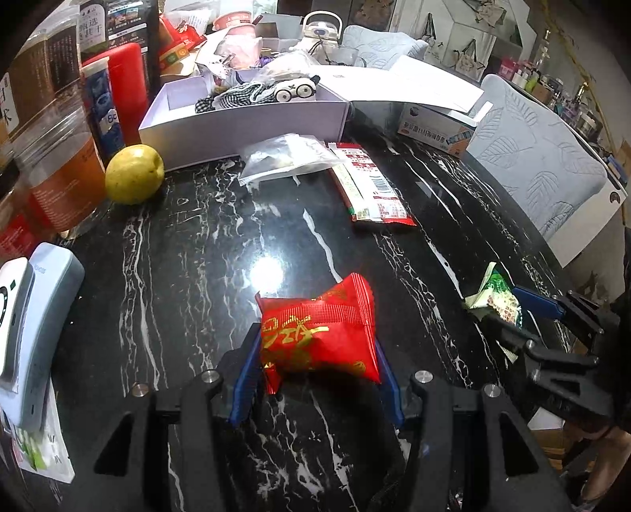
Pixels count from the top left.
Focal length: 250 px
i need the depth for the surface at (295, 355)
Its depth is about 4 inches.
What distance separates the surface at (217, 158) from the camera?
Maybe 9 inches.
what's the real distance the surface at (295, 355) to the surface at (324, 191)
Around 6 inches.
